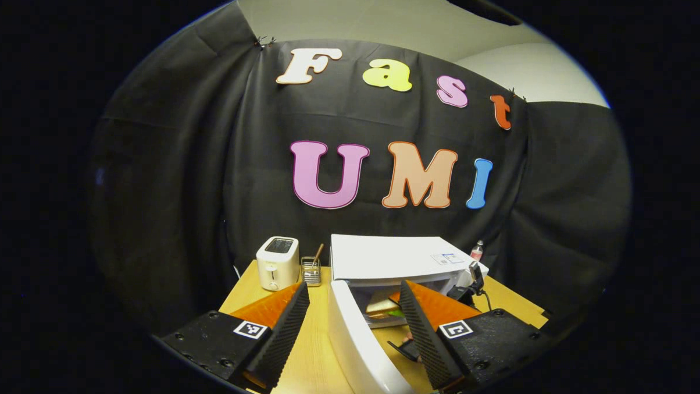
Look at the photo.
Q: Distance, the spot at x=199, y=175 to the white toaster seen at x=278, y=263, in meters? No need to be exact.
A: 0.45m.
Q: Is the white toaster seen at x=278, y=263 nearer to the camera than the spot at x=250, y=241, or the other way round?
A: The white toaster seen at x=278, y=263.
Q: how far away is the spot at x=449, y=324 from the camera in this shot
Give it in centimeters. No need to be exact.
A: 6cm.
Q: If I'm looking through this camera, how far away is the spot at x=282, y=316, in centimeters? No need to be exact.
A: 8cm.
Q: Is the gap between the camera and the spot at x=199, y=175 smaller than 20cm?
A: Nope.
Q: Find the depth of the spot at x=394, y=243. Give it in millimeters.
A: 512mm.
